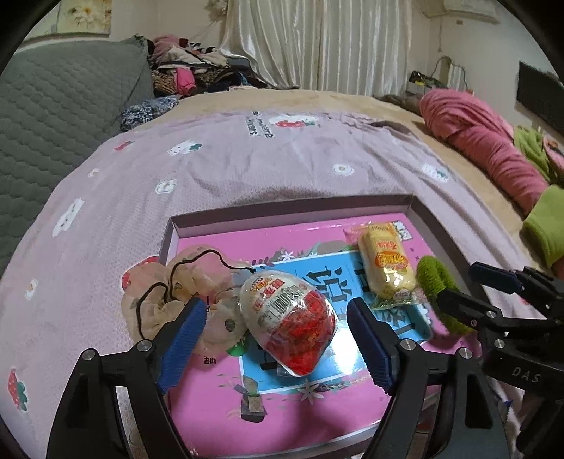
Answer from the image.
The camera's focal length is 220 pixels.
In terms of distance to the camera, which is greater: the point at (186, 236) or the point at (253, 367)?
That would be the point at (186, 236).
how far away is the point at (374, 209) from the camera in this shot
Answer in inches.
I'd estimate 10.0 inches.
The point at (207, 164) closer than 22 inches to the lens?
Yes
Who is nearer to the camera, the point at (352, 246) or the point at (415, 319)?
The point at (415, 319) is closest.
Estimate depth: the point at (152, 233). Answer in inches.
Roughly 9.0 inches.
how far the point at (186, 236) from the point at (352, 246)
Answer in inches.
I get 7.1 inches.
